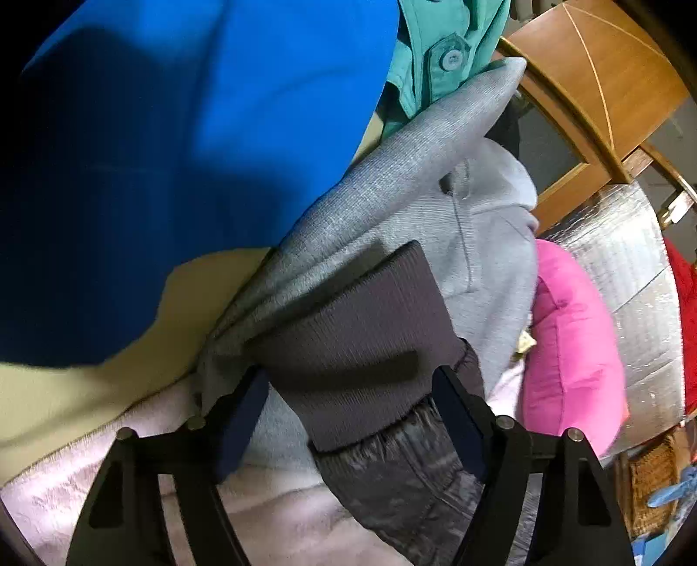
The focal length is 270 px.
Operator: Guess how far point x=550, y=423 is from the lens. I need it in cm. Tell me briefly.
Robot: In camera coordinates, point x=550, y=423 has a depth of 21.2 cm.
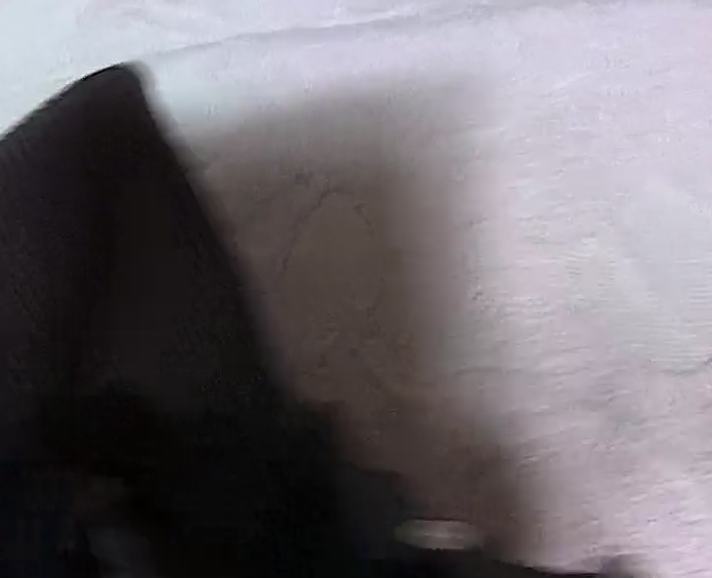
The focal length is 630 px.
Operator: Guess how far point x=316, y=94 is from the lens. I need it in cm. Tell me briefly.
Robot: In camera coordinates, point x=316, y=94 has a depth of 18.3 cm.
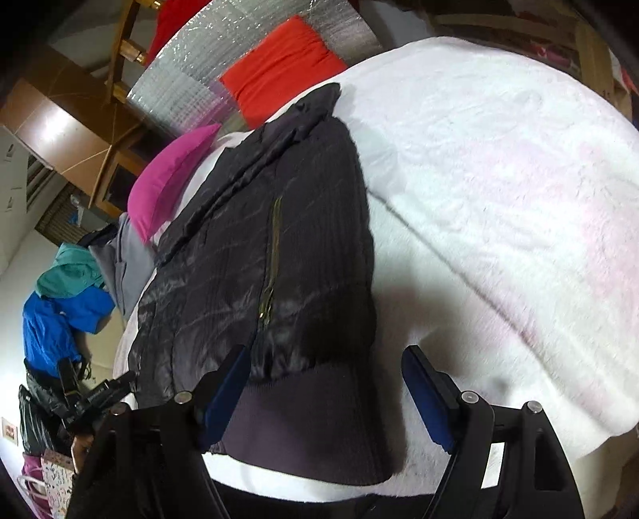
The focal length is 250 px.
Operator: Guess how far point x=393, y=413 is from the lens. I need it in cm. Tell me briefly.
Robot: In camera coordinates, point x=393, y=413 has a depth of 11.0 cm.
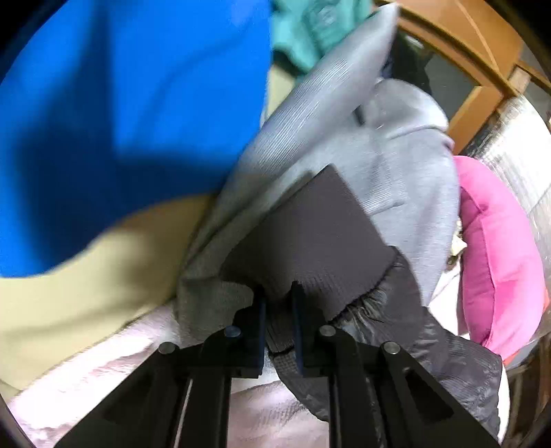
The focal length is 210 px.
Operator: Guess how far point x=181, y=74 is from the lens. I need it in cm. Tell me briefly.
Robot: In camera coordinates, point x=181, y=74 has a depth of 6.4 cm.
